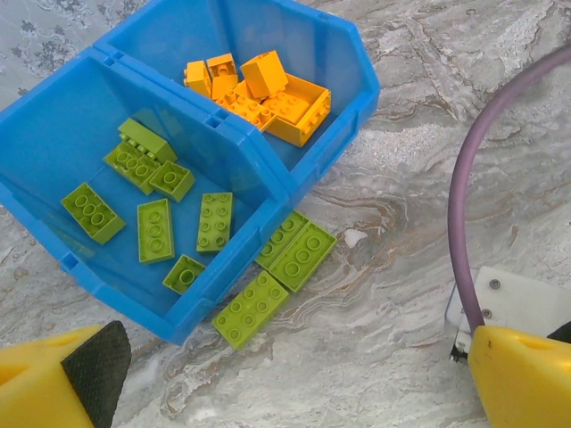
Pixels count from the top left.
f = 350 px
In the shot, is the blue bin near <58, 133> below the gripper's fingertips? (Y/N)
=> N.
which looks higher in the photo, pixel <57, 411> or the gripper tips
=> In the photo, the gripper tips appear higher than pixel <57, 411>.
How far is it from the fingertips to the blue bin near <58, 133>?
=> The gap from the gripper tips to the blue bin near <58, 133> is around 35.8 centimetres.
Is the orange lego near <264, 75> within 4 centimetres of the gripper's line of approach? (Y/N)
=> N
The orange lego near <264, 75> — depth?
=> The camera sees the orange lego near <264, 75> at a depth of 37.9 centimetres.
